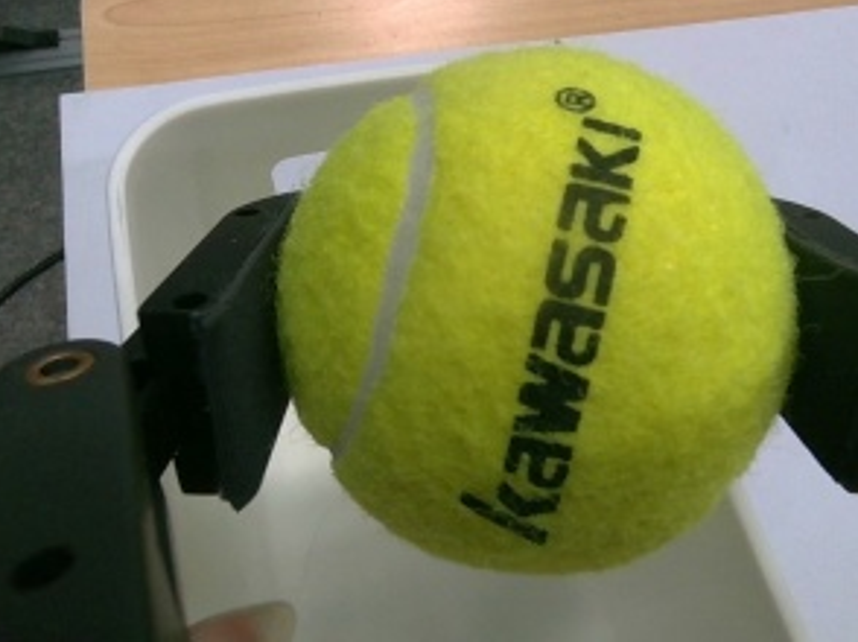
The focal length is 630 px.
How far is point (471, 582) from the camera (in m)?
0.182
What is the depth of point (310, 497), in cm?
18.8
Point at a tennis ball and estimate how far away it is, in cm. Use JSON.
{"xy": [535, 302], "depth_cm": 6.8}
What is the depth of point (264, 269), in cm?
8.7
